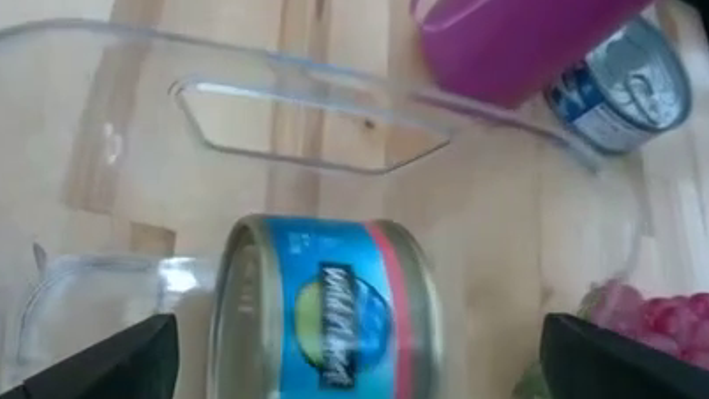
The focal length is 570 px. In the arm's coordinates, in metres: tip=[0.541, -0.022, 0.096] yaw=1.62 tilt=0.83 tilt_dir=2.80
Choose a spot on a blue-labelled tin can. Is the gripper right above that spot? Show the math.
Blue-labelled tin can: at (327, 359)
Where the gripper would land: (319, 357)
Error right in the image ≈ 0.002 m
Error up in the image ≈ 0.000 m
Image right, in the arm's axes = (cos(yaw), sin(yaw)) = (cos(1.62), sin(1.62)) = (-0.049, 0.999)
Image up, in the arm's axes = (-sin(yaw), cos(yaw)) = (-0.999, -0.049)
Move = error right × image right + error up × image up = 0.002 × (-0.049, 0.999) + 0.000 × (-0.999, -0.049) = (0.000, 0.002) m
Target = tip + move = (0.541, -0.022) + (0.000, 0.002) = (0.541, -0.020) m
Distance to move = √(0.000² + 0.002²) = 0.002 m
Lined up (within 0.02 m)? 0.002 < 0.02, so yes
